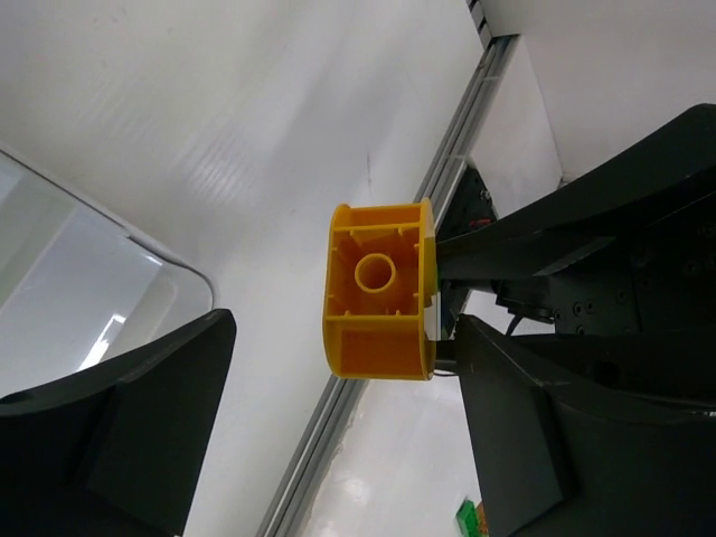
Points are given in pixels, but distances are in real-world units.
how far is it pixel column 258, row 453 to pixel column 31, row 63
278 mm
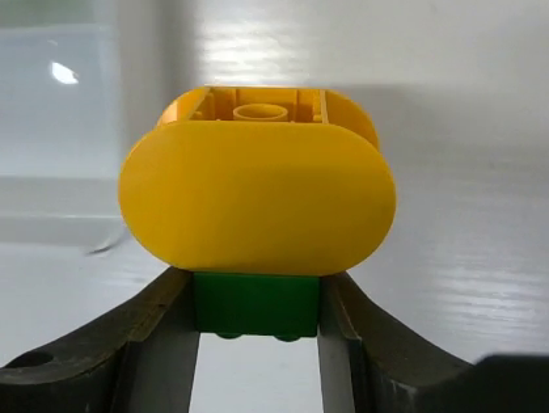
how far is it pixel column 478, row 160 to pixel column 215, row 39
117 mm
